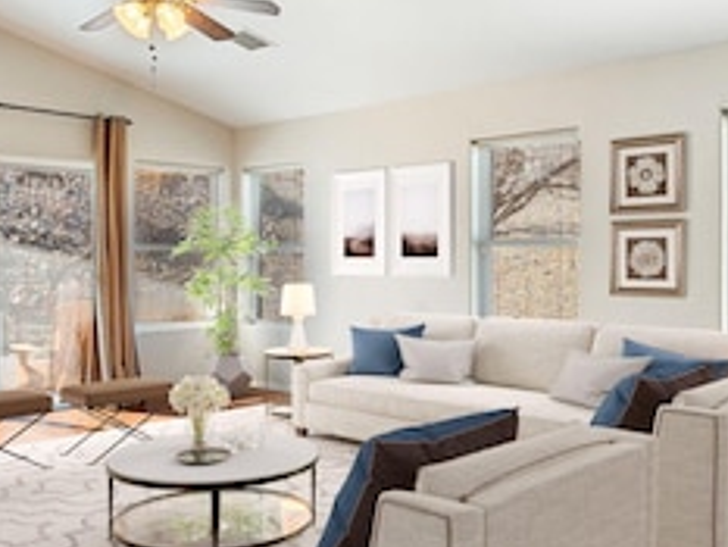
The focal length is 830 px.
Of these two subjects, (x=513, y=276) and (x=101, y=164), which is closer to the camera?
(x=513, y=276)

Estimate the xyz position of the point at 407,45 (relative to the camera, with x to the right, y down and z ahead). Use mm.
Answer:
(331, -1598, 5741)

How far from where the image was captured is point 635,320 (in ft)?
17.4

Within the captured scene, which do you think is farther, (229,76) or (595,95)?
(229,76)

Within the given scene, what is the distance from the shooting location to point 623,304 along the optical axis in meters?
5.36

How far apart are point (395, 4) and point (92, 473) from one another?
337cm

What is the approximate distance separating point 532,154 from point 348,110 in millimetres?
1877

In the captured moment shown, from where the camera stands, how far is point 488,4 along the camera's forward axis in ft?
16.2

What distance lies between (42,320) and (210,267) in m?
1.51

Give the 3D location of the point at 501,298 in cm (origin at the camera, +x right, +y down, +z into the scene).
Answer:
(108, 19, 627)

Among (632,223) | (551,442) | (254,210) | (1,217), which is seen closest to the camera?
(551,442)

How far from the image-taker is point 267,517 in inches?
155

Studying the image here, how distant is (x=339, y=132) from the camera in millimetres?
7290

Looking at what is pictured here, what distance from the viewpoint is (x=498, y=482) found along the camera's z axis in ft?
5.67

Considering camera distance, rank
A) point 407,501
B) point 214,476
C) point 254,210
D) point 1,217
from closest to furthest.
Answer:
point 407,501 < point 214,476 < point 1,217 < point 254,210

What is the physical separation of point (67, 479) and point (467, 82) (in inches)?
150

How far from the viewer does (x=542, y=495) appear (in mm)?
1714

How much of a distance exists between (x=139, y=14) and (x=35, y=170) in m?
3.62

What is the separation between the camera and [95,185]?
23.9 ft

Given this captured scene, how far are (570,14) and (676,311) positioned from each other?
1.96 metres

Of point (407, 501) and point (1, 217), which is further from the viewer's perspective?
point (1, 217)

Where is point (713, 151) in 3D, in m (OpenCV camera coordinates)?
(2.15, -0.75, 4.87)

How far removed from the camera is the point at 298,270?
785 centimetres
